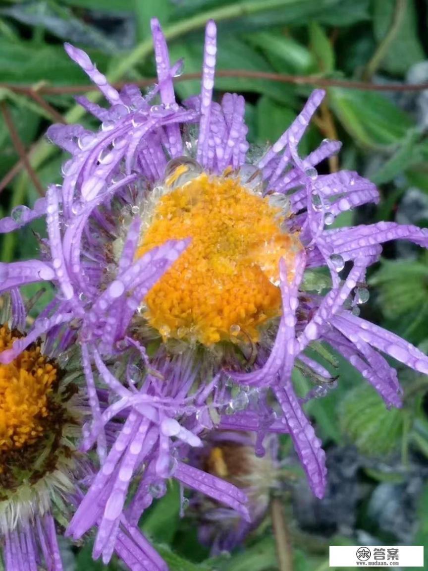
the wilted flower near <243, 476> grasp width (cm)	1
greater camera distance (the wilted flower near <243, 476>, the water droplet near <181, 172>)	wilted flower
